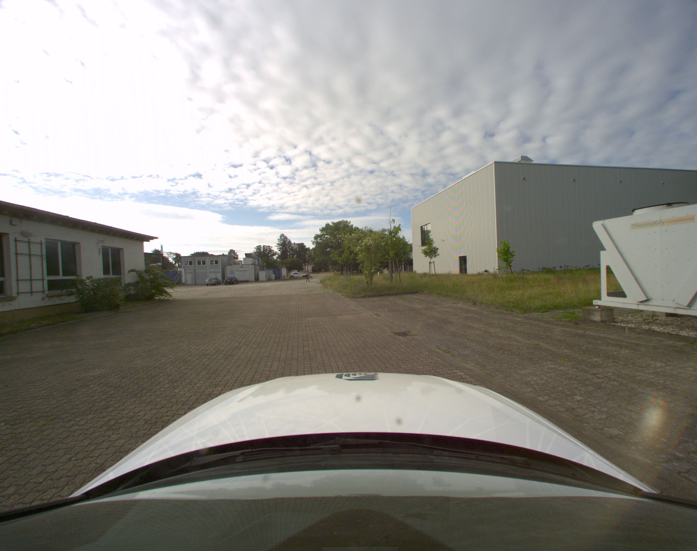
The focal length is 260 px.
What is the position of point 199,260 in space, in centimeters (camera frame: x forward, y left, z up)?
(5332, 3145, 279)

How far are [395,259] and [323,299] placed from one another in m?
6.01

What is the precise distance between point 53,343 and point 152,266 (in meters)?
11.7

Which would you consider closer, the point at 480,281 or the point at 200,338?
the point at 200,338

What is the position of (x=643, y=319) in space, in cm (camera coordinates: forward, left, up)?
(605, -672, -103)

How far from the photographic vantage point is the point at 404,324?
782cm

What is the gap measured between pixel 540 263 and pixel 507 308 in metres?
32.1

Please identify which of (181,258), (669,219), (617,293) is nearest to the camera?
(669,219)

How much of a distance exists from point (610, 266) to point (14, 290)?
18317 millimetres

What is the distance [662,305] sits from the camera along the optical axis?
522 cm

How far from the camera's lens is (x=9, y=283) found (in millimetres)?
9184

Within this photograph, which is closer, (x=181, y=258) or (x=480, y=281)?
(x=480, y=281)

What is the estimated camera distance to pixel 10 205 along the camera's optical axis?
865cm

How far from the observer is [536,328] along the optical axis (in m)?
6.40

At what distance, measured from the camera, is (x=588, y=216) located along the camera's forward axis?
35806mm

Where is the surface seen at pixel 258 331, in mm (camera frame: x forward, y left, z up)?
(7513, 2748, -1625)

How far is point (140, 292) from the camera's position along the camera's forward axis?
15345mm

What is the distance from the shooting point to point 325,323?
8.42 m

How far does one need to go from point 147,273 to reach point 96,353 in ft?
42.3

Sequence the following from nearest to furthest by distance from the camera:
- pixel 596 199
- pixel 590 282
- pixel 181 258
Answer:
pixel 590 282 < pixel 596 199 < pixel 181 258

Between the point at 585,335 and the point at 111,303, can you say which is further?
the point at 111,303

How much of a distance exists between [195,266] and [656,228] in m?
61.5

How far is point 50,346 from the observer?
6.47m
